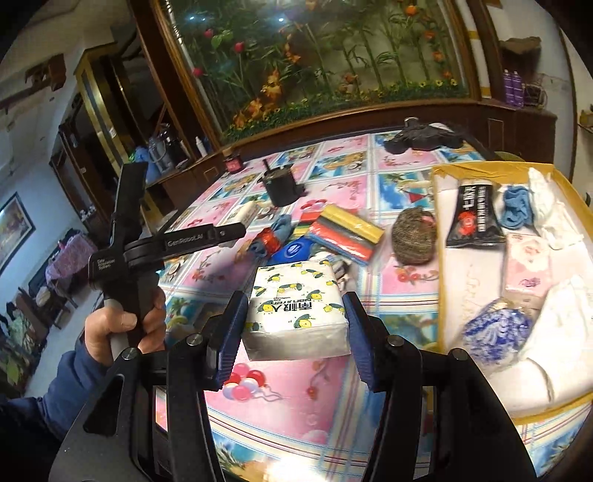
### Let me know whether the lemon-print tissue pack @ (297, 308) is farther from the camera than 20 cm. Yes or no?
no

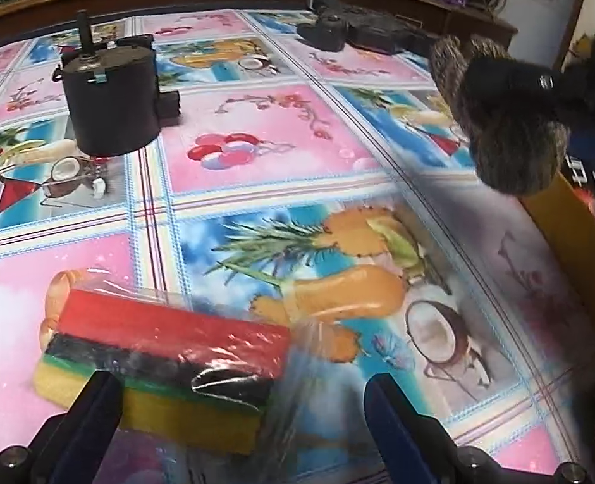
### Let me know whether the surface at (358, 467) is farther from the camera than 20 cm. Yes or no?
no

